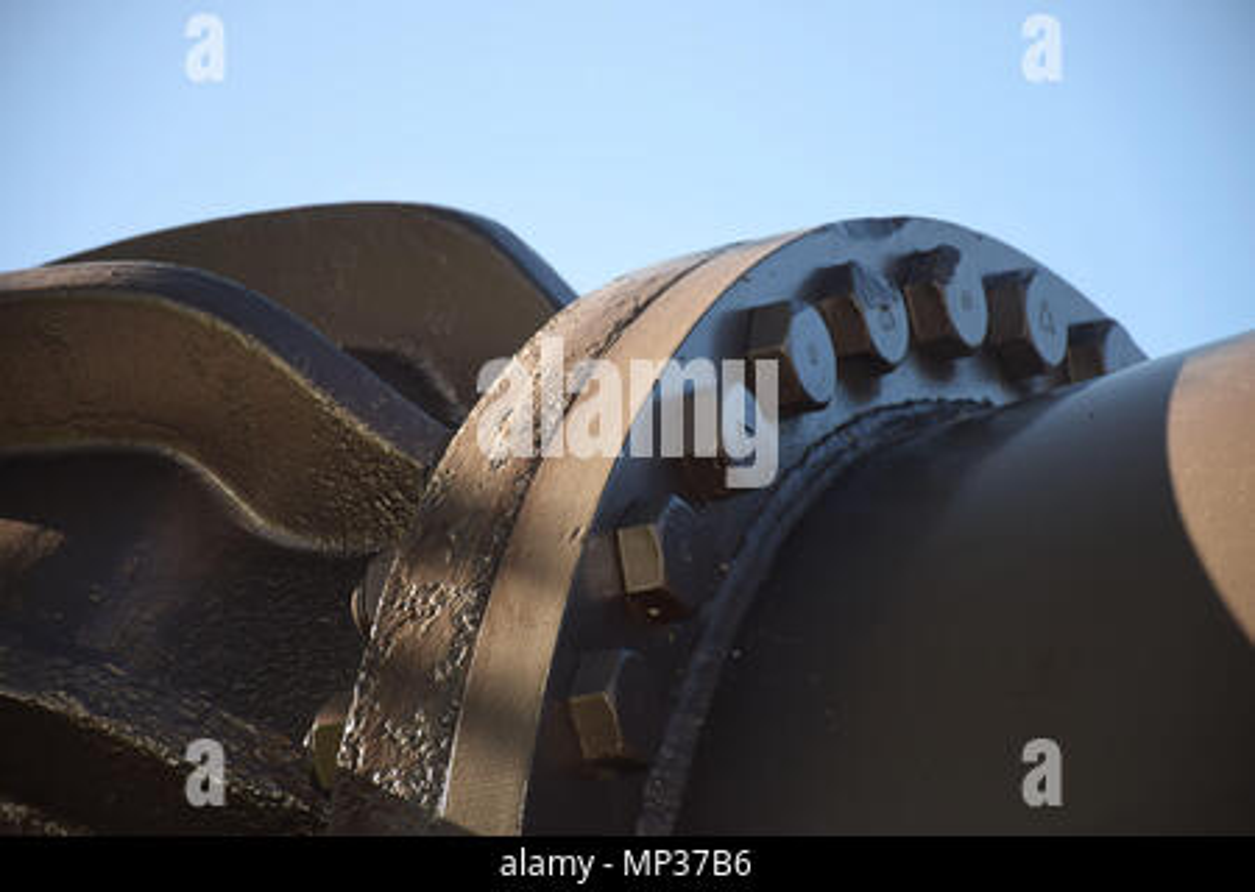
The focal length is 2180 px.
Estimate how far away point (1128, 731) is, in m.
0.765
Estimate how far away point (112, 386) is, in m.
1.152
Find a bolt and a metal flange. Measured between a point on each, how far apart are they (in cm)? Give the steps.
Bolt: at (614, 709), depth ≈ 81.6 cm
Metal flange: at (550, 533), depth ≈ 86.0 cm
Difference across the image ≈ 6.9 cm
Depth difference = 86.0 − 81.6 = 4.4 cm
Distance = √(difference across the image² + depth difference²) = √(6.9² + 4.4²) = 8.2 cm
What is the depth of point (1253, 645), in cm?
76.3
